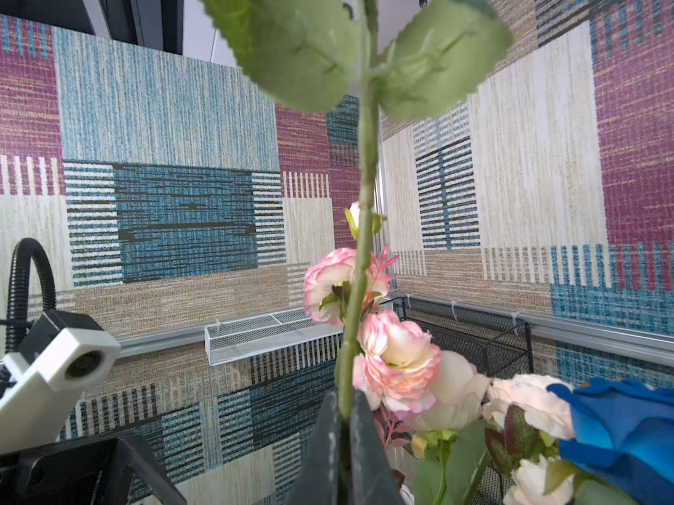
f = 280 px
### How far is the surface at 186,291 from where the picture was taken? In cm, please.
~60.4 cm.

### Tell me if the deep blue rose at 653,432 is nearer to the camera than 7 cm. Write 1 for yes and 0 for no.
0

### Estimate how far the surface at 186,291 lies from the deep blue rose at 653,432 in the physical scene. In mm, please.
~660 mm.

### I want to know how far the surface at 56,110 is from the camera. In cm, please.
~50.5 cm.

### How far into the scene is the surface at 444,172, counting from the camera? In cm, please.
~63.4 cm.

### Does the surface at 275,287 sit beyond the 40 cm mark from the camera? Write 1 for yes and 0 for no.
1

